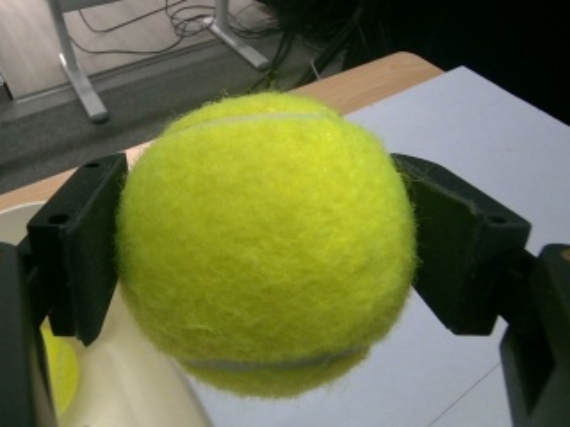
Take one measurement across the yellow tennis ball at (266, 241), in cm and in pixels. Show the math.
Real size ≈ 6.7 cm
Opposite edges: (172, 356), (361, 127)
Size in the image = √((361 − 172)² + (356 − 127)²) = 297 px
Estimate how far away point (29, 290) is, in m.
0.074
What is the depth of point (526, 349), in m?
0.072
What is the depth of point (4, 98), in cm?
161.5
